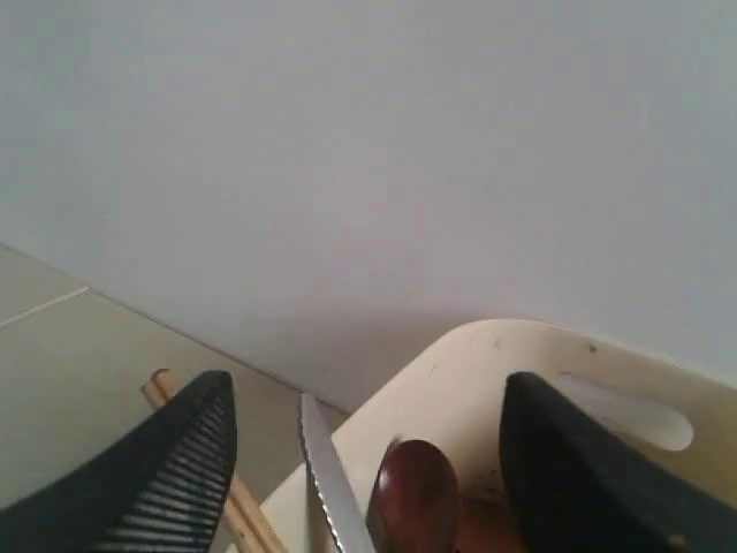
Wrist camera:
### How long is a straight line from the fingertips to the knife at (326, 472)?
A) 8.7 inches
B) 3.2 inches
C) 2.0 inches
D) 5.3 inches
D

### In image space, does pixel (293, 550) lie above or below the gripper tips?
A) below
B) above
A

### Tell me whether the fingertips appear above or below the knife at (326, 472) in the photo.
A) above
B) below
A

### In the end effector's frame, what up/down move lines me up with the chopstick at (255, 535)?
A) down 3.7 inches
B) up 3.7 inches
A

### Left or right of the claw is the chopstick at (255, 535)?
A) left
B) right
A

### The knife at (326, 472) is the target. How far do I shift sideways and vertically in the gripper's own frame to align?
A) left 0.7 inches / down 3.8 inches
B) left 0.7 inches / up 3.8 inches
A

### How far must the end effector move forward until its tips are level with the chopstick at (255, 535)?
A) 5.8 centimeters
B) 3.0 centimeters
A

